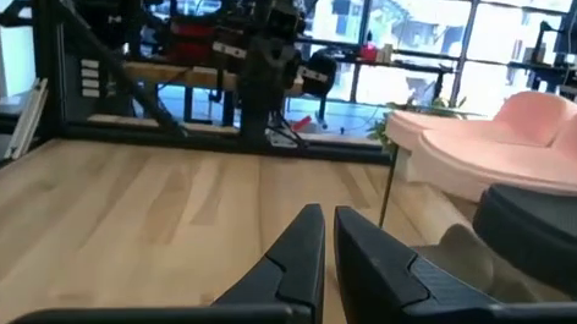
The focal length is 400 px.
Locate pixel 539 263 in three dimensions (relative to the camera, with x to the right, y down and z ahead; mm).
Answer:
(108, 43, 168)

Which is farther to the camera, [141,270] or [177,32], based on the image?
[177,32]

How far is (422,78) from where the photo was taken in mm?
4247

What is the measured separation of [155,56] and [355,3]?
324.7 centimetres

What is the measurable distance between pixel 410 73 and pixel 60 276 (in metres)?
4.298

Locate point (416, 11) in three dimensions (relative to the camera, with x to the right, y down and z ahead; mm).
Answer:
(1435, -1688, 4403)

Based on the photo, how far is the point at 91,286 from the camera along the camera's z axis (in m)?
0.364

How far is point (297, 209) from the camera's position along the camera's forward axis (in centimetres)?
55.8

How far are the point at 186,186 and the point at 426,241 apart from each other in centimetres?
34.1

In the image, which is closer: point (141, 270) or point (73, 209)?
point (141, 270)

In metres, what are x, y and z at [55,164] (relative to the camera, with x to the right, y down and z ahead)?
(-0.353, 0.004, 0.613)

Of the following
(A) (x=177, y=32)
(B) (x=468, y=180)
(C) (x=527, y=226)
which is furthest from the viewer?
(A) (x=177, y=32)

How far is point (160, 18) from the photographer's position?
175.5 centimetres

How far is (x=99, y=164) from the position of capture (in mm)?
631

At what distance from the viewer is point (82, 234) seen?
443mm

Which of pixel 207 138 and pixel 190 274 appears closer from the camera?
pixel 190 274

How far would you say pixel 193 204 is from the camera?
1.769 feet

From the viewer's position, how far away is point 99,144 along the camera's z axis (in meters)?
0.716

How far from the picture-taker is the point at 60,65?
69.0 centimetres

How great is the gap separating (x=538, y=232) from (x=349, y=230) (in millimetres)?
120

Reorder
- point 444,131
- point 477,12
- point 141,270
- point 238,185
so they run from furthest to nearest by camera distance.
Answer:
point 477,12, point 238,185, point 141,270, point 444,131

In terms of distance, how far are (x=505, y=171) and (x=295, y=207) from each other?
1.138 feet

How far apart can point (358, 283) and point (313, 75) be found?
527mm
